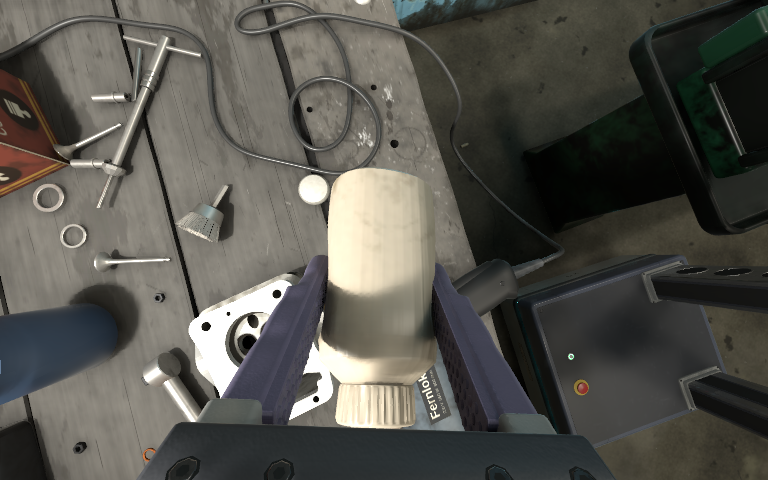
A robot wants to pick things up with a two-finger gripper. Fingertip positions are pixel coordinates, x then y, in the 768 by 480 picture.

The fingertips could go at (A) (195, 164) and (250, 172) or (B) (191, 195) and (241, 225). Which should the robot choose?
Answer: B

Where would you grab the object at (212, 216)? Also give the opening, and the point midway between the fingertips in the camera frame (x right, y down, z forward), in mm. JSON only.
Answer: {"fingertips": [[196, 200], [235, 219]], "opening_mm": 50, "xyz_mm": [-193, -34, 331]}

